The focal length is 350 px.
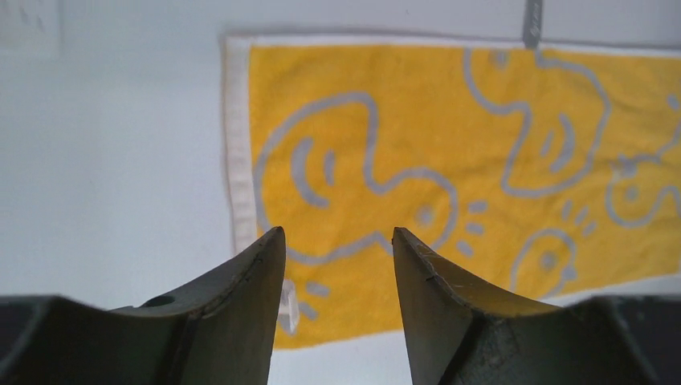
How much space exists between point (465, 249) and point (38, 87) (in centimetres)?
32.5

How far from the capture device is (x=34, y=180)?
20.9 cm

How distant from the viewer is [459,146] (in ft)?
0.930

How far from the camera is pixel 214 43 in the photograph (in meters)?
0.221

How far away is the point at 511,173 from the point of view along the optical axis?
302 millimetres

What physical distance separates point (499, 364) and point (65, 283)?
269 mm

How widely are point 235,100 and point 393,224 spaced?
5.96 inches

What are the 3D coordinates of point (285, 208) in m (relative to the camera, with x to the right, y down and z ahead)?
(-0.042, 0.010, 0.253)

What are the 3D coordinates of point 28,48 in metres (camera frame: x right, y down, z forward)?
(-0.179, -0.083, 0.195)

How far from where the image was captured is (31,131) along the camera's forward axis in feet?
0.668

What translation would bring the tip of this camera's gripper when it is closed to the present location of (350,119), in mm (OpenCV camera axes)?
(8, -73, 105)

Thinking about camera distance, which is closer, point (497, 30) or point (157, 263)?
point (157, 263)

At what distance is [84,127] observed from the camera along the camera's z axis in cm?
21.1

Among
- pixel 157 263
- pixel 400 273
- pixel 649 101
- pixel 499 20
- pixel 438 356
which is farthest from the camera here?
pixel 649 101

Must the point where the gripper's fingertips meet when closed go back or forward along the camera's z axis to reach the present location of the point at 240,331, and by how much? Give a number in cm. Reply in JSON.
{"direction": "back", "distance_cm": 6.8}

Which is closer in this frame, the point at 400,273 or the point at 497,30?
the point at 400,273

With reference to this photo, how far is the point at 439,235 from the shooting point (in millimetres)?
294

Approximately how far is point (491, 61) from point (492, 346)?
0.911 feet

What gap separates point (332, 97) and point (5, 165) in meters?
0.205

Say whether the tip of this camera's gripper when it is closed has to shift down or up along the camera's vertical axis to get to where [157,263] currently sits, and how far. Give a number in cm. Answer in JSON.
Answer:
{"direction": "down", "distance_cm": 3.0}

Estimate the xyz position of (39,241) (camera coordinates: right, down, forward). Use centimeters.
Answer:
(-19.1, 3.0, 21.5)

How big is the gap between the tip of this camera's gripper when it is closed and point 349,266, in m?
0.134

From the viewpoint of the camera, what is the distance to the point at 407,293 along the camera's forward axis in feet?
0.374

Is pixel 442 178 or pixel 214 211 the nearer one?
pixel 214 211

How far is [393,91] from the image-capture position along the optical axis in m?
0.260

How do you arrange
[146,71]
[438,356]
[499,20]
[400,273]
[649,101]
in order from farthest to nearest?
[649,101]
[499,20]
[146,71]
[400,273]
[438,356]

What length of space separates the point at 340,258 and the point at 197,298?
0.202 m
